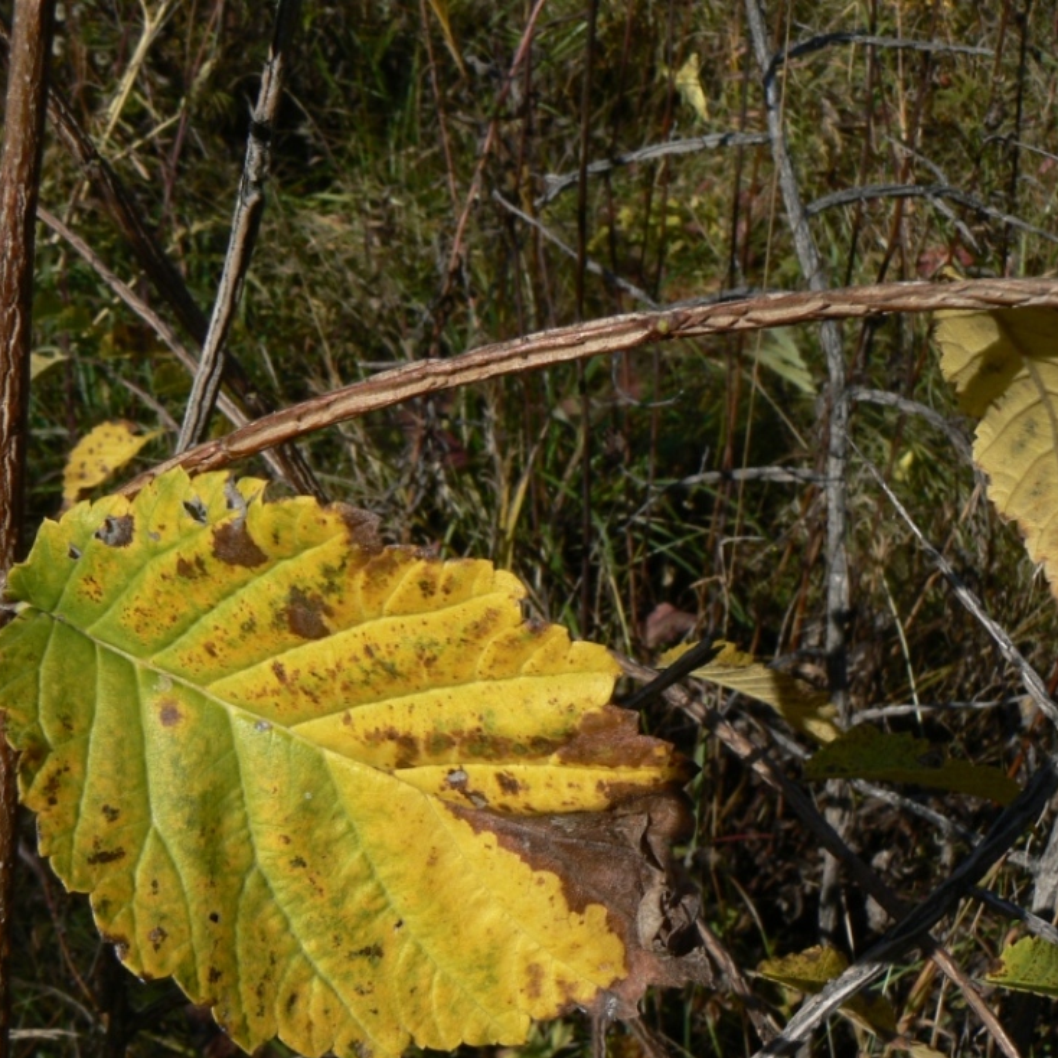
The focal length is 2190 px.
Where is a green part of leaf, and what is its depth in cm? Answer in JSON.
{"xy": [329, 776], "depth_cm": 25.7}
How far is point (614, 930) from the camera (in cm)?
24.9
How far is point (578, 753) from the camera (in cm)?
25.0
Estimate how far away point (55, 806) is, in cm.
25.3
